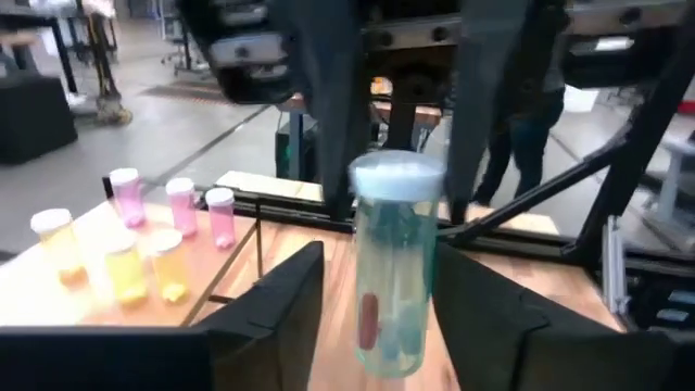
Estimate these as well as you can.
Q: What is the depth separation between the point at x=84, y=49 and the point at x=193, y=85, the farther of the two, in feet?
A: Estimated 2.9 ft.
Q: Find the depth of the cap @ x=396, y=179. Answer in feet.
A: Somewhere near 0.3 ft.
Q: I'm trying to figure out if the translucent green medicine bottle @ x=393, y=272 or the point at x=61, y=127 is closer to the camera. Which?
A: The translucent green medicine bottle @ x=393, y=272 is closer.
